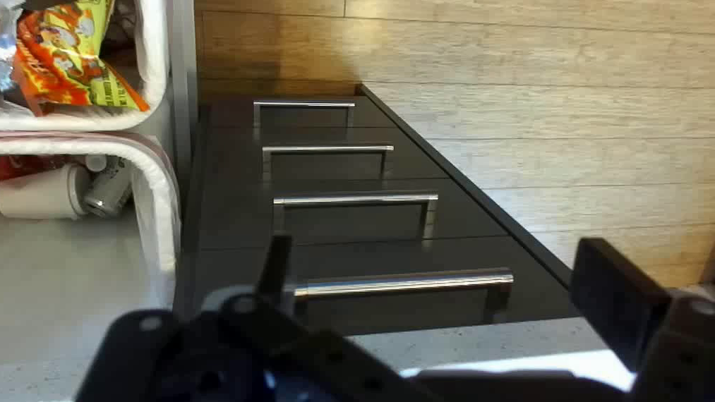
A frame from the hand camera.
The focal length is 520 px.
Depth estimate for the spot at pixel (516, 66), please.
Roughly 132.6 cm.
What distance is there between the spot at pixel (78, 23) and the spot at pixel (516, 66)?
My estimate is 114.6 cm.
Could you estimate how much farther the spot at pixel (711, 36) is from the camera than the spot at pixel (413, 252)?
94.8 cm, approximately.
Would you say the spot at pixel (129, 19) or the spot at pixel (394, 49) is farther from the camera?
I'd go with the spot at pixel (394, 49).
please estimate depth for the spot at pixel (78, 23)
Maybe 37.6 cm.
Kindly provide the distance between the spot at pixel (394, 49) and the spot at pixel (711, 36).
Approximately 90.5 cm.
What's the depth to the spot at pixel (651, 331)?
The camera is 12.6 cm from the spot at pixel (651, 331).
